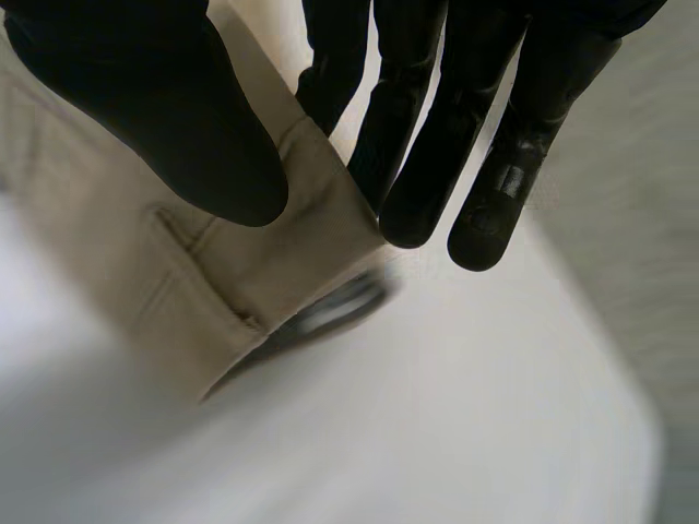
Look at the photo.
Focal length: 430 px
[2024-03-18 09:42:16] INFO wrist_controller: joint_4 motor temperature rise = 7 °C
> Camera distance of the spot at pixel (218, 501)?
273 millimetres
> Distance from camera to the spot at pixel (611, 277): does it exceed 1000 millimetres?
no
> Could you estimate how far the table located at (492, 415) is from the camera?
437 millimetres
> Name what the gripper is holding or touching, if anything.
Apparently a piece of tan fabric.
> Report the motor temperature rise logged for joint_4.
The logged motor temperature rise for joint_4 is 7 °C.
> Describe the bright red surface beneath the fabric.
The surface beneath the fabric is white, not red.
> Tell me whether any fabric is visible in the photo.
Yes, there is.
